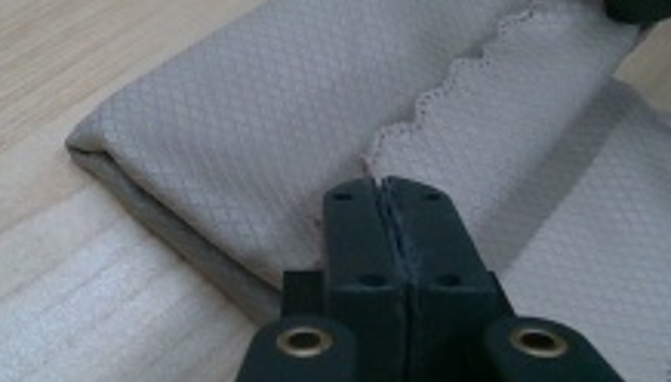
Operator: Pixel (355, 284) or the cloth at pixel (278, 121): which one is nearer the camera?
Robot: pixel (355, 284)
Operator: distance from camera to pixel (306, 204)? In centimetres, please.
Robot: 12.3cm
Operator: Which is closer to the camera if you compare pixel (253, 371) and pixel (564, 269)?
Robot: pixel (253, 371)
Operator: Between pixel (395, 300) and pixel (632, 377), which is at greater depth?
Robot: pixel (632, 377)
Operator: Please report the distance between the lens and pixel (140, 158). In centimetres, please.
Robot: 13.3cm
